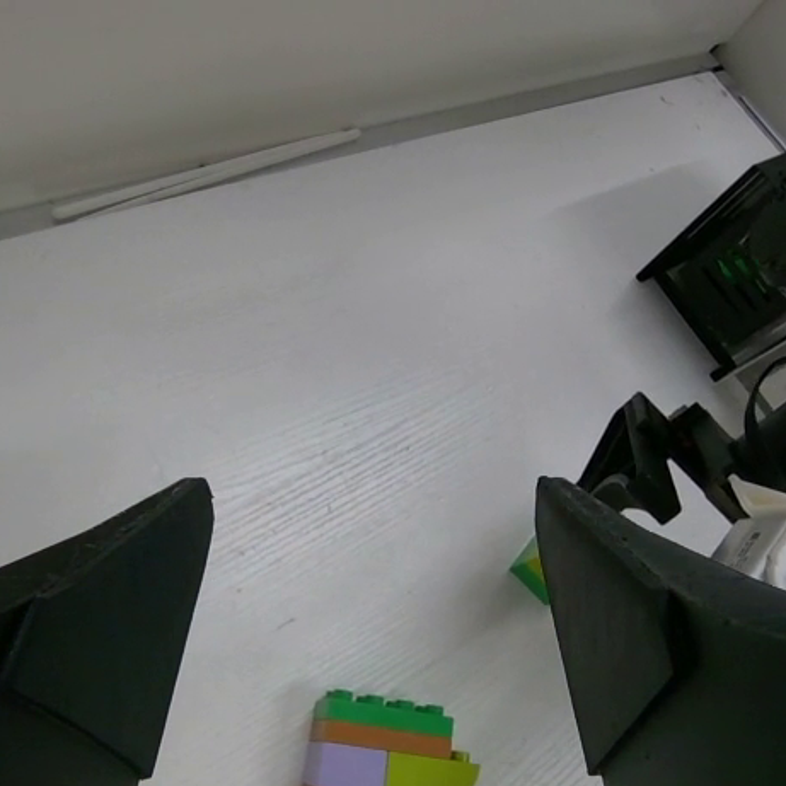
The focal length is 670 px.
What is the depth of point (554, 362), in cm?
48.6
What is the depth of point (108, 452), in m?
0.357
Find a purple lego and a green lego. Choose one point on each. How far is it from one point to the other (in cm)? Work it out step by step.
Purple lego: pixel (343, 768), depth ~ 30.5 cm
Green lego: pixel (340, 706), depth ~ 31.7 cm
Difference in the image plane ~ 2.3 cm
Depth difference = 31.7 - 30.5 = 1.2 cm
Total distance = sqrt(difference in the image plane**2 + depth difference**2) = sqrt(2.3**2 + 1.2**2) = 2.6 cm
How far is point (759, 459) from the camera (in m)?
0.265
